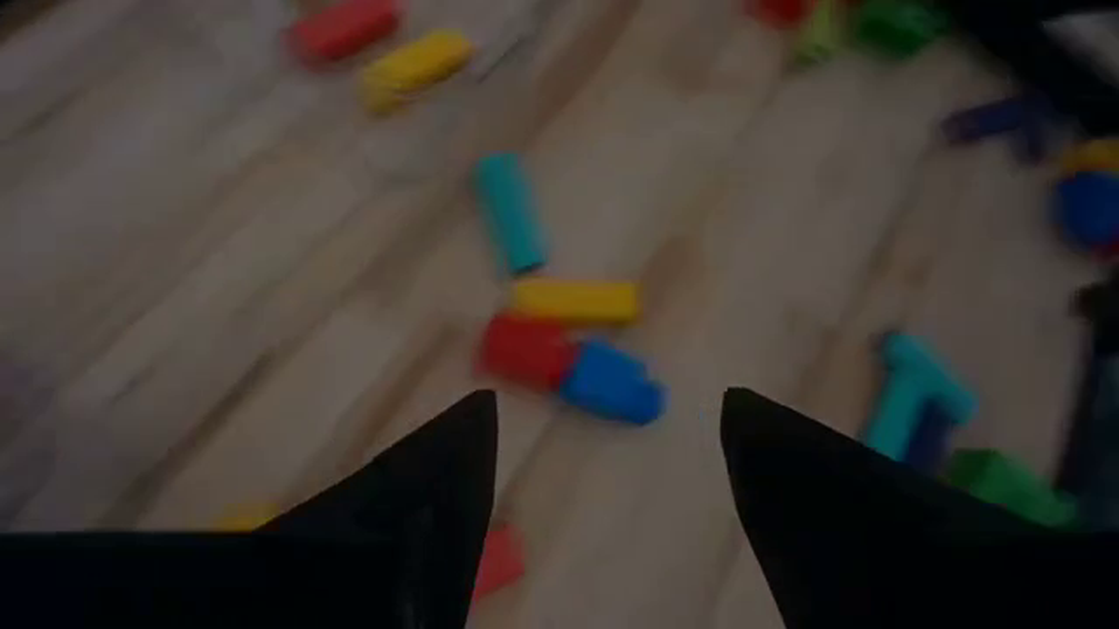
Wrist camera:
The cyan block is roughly 33 mm across.
